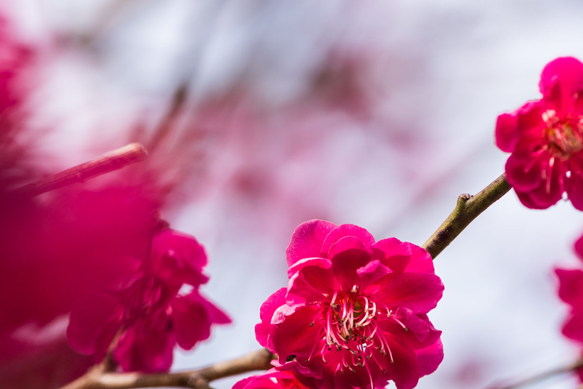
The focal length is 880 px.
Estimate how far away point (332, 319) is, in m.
0.118
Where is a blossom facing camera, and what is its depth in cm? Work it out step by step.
Pixel: (353, 312)
Opposite edges: (287, 254), (426, 375)
Apparent size = √((426 - 287)² + (375 - 254)²) = 184 px
Real size ≈ 2.4 cm
Depth = focal length · real size / apparent size = 880 · 2.4 / 184 = 11.5 cm
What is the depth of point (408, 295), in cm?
11.4
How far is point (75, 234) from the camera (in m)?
0.175
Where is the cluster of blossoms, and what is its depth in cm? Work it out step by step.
Pixel: (149, 308)
Opposite edges: (88, 354), (207, 261)
Apparent size = √((207 - 88)² + (354 - 261)²) = 151 px
Real size ≈ 2.4 cm
Depth = focal length · real size / apparent size = 880 · 2.4 / 151 = 14.0 cm
